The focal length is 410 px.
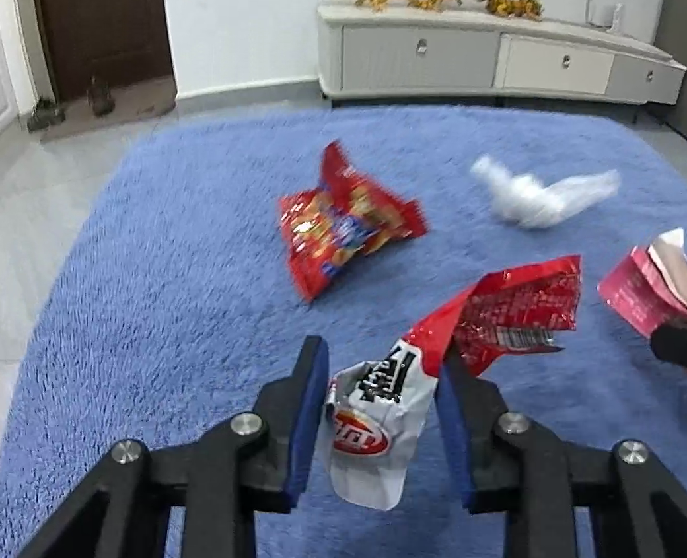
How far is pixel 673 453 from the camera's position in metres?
0.145

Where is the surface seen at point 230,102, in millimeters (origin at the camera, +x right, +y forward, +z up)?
(-480, 1512, 711)

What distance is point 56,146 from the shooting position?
146.1 cm

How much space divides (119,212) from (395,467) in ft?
0.964

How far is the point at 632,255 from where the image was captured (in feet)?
0.523

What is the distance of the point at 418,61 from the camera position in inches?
48.83

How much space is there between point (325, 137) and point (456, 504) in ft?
1.039

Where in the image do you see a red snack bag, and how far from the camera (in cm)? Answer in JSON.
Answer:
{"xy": [347, 226], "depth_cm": 21.4}

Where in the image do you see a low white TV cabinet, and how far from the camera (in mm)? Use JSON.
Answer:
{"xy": [491, 54], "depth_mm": 1247}

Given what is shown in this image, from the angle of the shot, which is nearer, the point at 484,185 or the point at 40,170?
the point at 484,185

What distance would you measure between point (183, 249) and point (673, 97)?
233.4 centimetres

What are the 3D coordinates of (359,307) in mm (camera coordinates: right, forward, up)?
(9, 227, -16)

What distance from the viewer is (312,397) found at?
3.94 inches

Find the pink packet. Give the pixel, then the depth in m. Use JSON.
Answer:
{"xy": [643, 288], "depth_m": 0.156}

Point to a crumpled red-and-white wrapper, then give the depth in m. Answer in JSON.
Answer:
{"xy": [518, 317], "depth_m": 0.129}

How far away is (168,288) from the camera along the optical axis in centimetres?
23.9

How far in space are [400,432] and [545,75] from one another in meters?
1.684

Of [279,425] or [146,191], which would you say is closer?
[279,425]

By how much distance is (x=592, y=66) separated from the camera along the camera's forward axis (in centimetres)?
130.2

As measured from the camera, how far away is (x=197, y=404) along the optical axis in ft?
0.613

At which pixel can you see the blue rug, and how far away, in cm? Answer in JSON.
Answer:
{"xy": [155, 272], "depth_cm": 24.9}

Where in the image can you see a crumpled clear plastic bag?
(538, 199)
